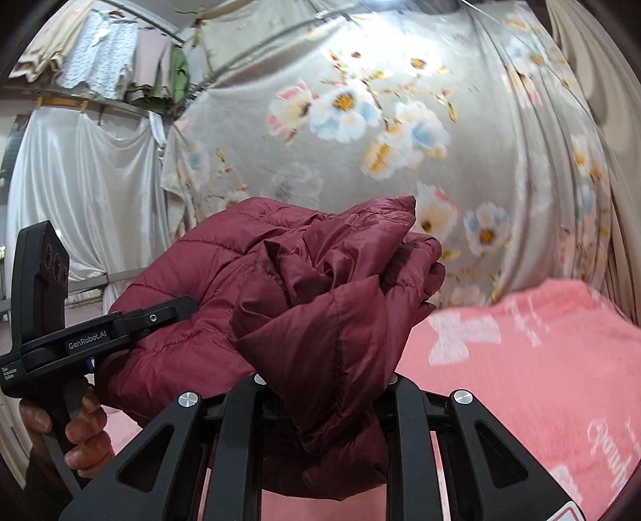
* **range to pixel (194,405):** 0.064 metres.
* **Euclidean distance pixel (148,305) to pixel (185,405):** 0.119 metres.
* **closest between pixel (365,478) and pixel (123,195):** Pixel (365,478).
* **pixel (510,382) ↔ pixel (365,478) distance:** 0.488 metres.
